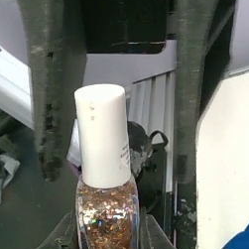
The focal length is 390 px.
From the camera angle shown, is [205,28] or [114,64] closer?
[205,28]

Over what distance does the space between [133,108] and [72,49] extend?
58.8 centimetres

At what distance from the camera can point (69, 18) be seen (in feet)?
0.45

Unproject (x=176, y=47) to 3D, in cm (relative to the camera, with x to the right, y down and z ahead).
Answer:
(1.5, -2.2, 11.6)

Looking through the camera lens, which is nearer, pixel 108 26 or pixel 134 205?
pixel 134 205

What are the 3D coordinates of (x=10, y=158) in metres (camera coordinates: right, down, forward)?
(-0.223, 0.067, 0.762)

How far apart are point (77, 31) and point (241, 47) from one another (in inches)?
22.97

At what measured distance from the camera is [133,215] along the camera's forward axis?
120 millimetres

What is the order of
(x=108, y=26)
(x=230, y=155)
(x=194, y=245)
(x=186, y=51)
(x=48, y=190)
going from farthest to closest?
(x=48, y=190) > (x=230, y=155) > (x=194, y=245) > (x=108, y=26) > (x=186, y=51)

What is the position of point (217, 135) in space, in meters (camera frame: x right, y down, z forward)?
(0.141, 0.017, 0.588)

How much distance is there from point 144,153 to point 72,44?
355 mm

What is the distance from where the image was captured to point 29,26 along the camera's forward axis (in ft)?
0.40

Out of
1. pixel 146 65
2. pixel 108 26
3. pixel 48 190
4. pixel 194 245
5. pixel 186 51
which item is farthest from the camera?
pixel 146 65

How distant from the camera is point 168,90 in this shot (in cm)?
71.7

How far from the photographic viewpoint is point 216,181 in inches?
20.83

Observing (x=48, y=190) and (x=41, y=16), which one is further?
(x=48, y=190)

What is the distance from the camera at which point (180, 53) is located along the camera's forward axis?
11.5 cm

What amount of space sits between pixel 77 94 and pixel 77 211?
0.120ft

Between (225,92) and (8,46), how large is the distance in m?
0.39

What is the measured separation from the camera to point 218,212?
0.49 meters

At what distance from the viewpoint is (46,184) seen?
68.9 centimetres

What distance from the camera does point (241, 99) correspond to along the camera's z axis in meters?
0.62

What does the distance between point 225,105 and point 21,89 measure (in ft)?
1.10
